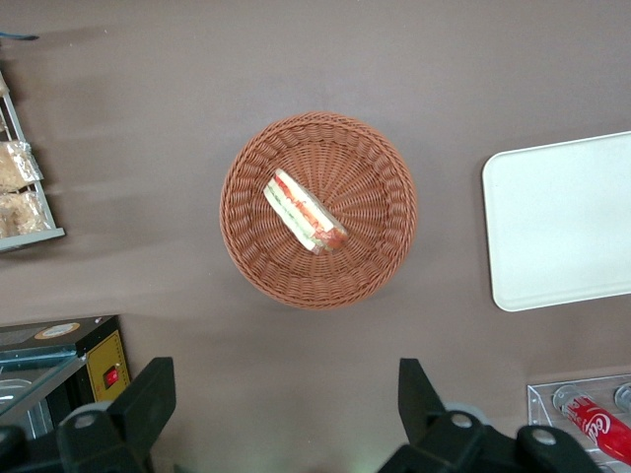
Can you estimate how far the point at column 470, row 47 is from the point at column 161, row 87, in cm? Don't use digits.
forty-eight centimetres
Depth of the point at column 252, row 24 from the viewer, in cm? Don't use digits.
fifty-eight centimetres
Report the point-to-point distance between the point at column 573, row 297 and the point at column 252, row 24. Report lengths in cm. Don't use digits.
sixty-eight centimetres
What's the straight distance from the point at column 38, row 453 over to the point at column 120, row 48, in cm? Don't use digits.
sixty-four centimetres
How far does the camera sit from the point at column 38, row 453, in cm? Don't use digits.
ten centimetres
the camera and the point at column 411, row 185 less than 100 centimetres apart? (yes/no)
yes
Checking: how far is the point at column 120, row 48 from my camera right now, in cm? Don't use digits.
fifty-eight centimetres
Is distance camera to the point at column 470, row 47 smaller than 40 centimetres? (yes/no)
no
